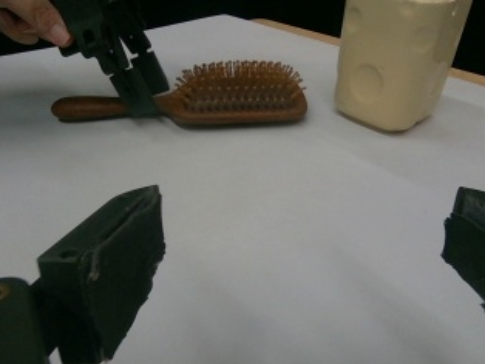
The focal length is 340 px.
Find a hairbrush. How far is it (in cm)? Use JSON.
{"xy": [240, 96], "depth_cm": 29.3}
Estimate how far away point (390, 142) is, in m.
0.293
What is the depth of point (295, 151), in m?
0.281
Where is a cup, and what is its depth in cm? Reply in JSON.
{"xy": [394, 59], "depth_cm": 26.2}
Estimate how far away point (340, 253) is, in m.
0.197
